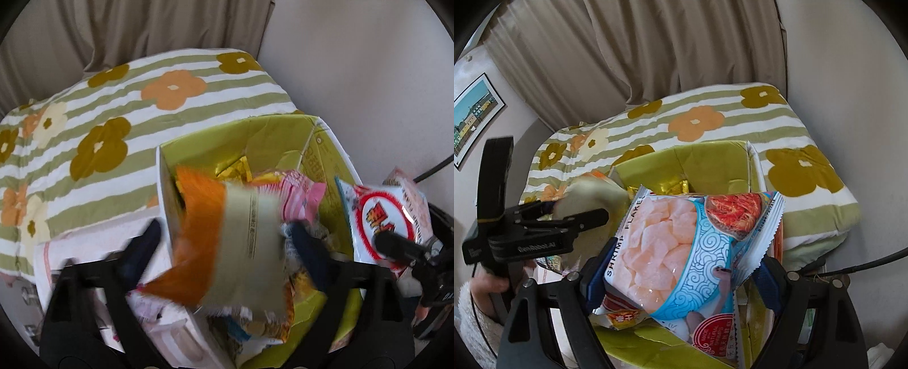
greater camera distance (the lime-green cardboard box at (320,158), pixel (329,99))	Pixel (329,99).
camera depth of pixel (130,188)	478 mm.
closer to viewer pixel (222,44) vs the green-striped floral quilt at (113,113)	The green-striped floral quilt at (113,113).
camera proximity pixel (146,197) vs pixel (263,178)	Pixel (263,178).
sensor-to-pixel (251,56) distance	899 mm.
